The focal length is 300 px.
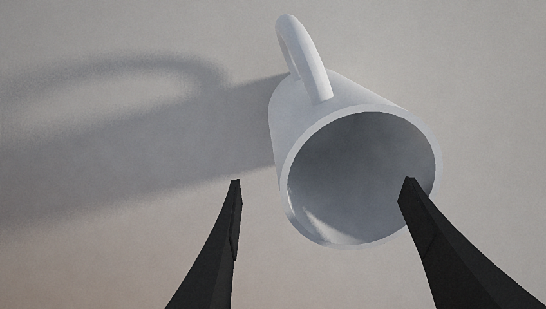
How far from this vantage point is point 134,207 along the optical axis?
0.798 feet

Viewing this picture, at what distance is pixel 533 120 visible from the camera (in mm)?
234

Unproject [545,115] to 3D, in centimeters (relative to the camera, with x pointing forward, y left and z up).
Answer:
(23.3, -21.1, 3.0)

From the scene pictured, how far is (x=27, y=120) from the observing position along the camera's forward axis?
21.1 cm

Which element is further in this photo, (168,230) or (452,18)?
(168,230)

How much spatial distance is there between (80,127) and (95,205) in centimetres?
6.5

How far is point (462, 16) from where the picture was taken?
0.661 ft

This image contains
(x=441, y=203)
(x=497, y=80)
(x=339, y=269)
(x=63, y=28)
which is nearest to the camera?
(x=63, y=28)

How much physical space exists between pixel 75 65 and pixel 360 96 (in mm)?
187

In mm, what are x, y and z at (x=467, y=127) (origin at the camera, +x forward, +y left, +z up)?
(233, -151, 21)

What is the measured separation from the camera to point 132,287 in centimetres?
27.5

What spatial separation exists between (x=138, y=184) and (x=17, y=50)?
0.116 m

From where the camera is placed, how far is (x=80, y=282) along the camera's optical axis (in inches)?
10.61

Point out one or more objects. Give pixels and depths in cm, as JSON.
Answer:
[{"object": "mug", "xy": [345, 152], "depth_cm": 21.0}]

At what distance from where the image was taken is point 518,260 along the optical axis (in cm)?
29.0

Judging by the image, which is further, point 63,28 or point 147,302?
point 147,302

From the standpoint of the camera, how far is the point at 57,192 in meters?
0.234

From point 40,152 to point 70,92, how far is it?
0.179ft
